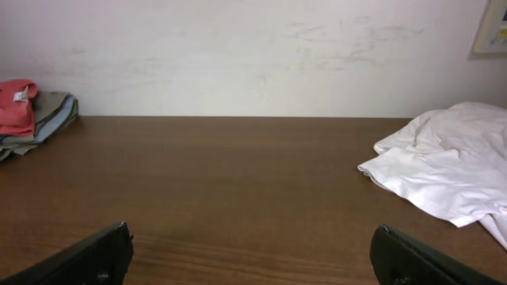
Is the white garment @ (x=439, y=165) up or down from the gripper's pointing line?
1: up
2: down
2: down

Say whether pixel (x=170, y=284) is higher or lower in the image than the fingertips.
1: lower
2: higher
1: lower

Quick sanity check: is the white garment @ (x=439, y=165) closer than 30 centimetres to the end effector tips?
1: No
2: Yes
1: No

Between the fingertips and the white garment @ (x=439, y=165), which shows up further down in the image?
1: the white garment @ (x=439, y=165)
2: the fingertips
2: the fingertips

